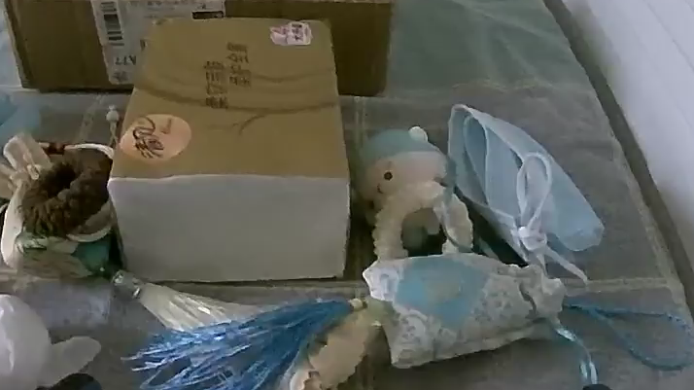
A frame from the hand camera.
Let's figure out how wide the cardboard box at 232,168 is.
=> About 9.2 centimetres
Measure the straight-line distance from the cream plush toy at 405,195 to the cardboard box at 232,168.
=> About 7.2 centimetres
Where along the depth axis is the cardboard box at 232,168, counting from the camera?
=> About 27.7 centimetres
